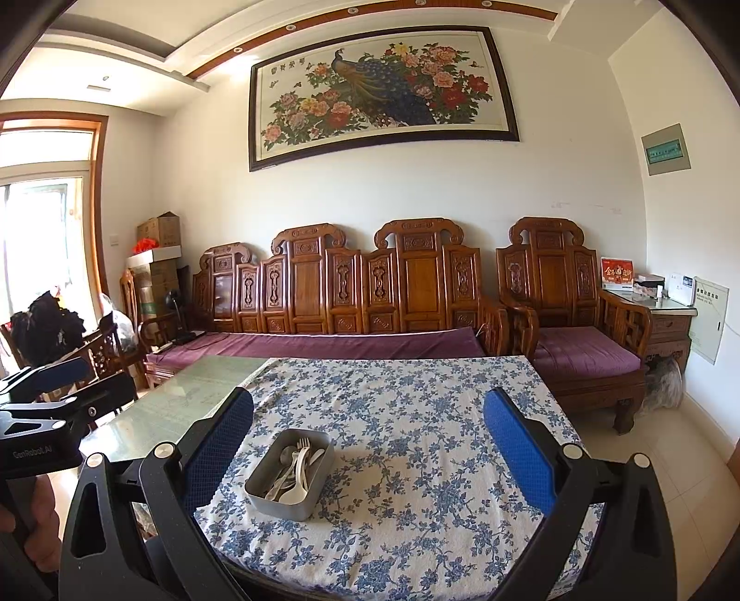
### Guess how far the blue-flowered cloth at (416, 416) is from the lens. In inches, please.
27.0 in

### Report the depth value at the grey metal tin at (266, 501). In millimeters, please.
380 mm

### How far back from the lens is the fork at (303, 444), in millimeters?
578 mm

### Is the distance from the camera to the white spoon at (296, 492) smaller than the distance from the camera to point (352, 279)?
Yes

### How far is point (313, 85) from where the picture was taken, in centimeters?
148.6 cm

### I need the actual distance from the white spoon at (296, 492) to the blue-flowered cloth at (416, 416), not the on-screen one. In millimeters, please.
362 mm

